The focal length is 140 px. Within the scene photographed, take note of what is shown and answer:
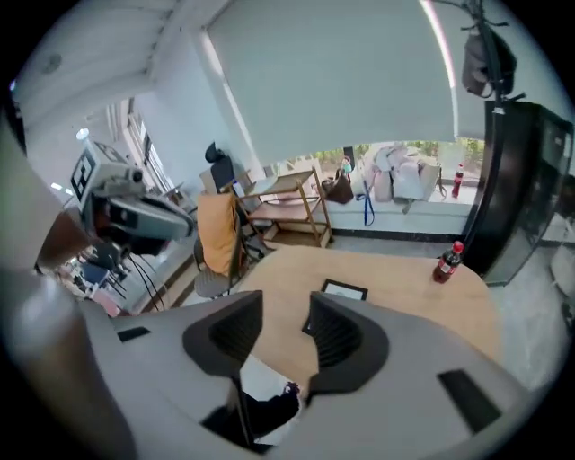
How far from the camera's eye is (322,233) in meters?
1.235

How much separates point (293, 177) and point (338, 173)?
34.7 centimetres

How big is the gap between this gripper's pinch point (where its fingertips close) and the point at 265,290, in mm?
491

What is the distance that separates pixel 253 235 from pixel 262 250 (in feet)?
0.733

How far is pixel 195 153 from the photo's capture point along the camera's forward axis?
1.465 meters

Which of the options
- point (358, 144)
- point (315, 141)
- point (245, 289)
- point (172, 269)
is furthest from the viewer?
point (172, 269)

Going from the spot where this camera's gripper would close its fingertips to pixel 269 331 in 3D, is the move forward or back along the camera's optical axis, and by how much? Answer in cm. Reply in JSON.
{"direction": "forward", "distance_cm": 28.8}

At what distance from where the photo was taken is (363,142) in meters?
0.833

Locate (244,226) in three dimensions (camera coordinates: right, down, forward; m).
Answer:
(-0.507, -0.005, 1.547)

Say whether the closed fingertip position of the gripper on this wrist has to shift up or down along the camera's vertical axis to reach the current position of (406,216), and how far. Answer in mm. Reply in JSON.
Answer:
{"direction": "up", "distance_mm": 134}

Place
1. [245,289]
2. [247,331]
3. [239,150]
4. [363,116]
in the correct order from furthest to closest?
[239,150], [363,116], [245,289], [247,331]

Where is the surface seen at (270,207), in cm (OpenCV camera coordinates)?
(-15.9, -17.8, 123.4)

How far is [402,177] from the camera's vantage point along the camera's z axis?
68.2 centimetres

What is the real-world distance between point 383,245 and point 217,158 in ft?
5.656

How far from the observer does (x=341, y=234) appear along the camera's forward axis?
48.05 inches

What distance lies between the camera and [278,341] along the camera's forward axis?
36.0 cm

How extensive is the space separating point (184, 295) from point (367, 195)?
80.58 inches

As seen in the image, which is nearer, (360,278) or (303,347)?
(303,347)

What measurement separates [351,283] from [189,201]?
2.459 meters

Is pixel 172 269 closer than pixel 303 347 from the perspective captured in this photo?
No

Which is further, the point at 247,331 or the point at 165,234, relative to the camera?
the point at 165,234

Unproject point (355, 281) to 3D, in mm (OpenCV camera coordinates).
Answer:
(239, 194, 439)

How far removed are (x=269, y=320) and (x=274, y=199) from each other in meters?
1.124

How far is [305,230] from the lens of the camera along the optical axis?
139.0 cm

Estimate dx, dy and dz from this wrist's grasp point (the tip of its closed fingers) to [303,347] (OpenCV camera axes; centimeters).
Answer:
(5.2, 30.4, 22.0)

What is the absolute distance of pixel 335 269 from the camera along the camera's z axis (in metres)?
0.509

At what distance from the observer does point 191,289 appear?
4.299ft
